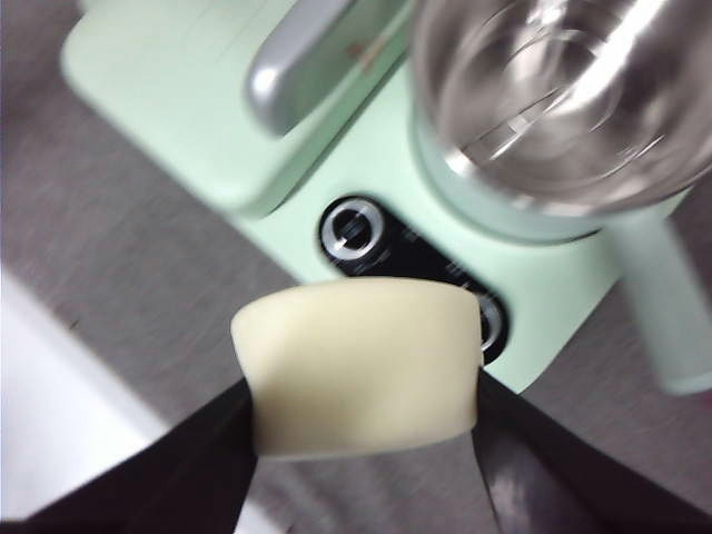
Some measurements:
Operator: Which one's further back, the smooth cream-white bun at 358,365 or the spot at 92,412?
Robot: The spot at 92,412.
Operator: Which is further into the scene, the spot at 467,328 or the spot at 551,49?
Robot: The spot at 551,49.
Operator: In this photo, does the spot at 656,466 lie less than 0.77 m from the point the shot was taken from?
Robot: Yes.
Operator: Would you say the spot at 602,141 lies more than 0.1 m from where the camera is?
Robot: Yes.
Operator: Which one's further back, the spot at 435,515 or the spot at 594,501?
Robot: The spot at 435,515.
